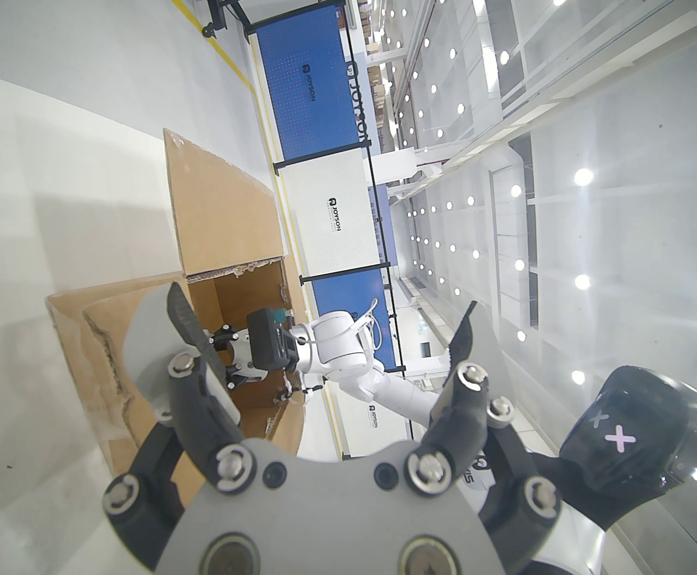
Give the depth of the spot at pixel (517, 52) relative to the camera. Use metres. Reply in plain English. Along the camera's viewing axis, the spot at pixel (517, 52) is 3.687 metres out.
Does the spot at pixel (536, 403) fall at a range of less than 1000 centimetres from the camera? yes
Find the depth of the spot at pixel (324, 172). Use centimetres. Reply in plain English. The camera is separated from the spot at pixel (324, 172) by 291.4 centimetres.
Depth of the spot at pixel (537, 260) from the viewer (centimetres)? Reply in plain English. The camera sees the spot at pixel (537, 260) at a depth of 445.2 centimetres.
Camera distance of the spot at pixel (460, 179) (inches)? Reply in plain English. Looking through the camera, the spot at pixel (460, 179) is about 234.6 inches away.
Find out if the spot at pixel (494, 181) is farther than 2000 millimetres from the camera yes
